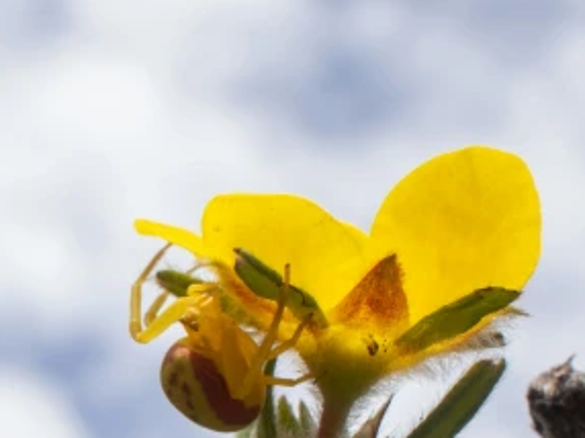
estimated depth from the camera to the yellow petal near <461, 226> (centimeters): 11.4
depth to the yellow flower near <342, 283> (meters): 0.115
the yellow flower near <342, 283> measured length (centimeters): 2.4
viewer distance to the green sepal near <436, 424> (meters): 0.112
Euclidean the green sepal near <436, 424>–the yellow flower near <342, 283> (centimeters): 1.0
